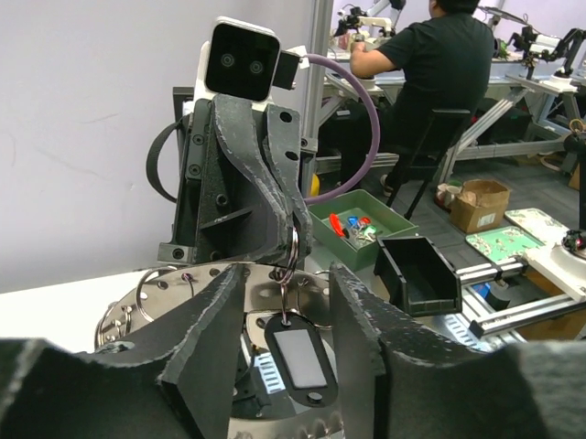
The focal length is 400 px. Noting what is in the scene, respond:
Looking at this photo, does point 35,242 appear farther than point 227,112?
Yes

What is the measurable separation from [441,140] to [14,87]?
1.715 metres

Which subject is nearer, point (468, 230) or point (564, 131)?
point (468, 230)

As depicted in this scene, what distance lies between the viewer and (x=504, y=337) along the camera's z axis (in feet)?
2.431

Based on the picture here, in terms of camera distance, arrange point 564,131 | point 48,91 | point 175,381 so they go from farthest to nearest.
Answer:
point 564,131 > point 48,91 > point 175,381

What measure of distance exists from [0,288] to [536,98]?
3832 millimetres

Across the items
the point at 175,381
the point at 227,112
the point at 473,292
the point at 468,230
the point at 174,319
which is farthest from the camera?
the point at 468,230

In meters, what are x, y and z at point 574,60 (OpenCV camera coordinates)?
(1.913, -1.079, 2.685)

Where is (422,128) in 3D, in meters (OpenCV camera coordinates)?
(0.593, -0.417, 1.824)

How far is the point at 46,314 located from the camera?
69.7 centimetres

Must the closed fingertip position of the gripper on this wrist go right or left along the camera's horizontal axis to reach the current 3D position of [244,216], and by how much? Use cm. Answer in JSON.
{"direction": "left", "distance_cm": 2.0}

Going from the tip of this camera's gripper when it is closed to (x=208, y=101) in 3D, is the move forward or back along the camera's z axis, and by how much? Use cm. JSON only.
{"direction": "forward", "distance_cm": 7.6}

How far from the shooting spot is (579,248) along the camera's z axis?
832mm

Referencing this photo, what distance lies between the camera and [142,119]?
715mm

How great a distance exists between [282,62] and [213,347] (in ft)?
0.683

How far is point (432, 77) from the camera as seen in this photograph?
5.494 feet

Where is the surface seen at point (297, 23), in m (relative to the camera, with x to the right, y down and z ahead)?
(0.007, -0.352, 0.714)

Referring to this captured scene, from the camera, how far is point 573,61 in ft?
8.810

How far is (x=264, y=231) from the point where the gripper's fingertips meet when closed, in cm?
2.0

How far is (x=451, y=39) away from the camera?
161.8 cm

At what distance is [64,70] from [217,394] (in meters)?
0.701

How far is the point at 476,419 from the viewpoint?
0.128ft

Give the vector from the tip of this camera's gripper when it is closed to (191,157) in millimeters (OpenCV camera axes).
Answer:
(-53, -53, 67)

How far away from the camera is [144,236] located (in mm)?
836

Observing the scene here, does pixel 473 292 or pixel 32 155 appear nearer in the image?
pixel 32 155

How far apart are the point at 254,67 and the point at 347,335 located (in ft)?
0.629

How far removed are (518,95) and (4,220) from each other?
321.5cm
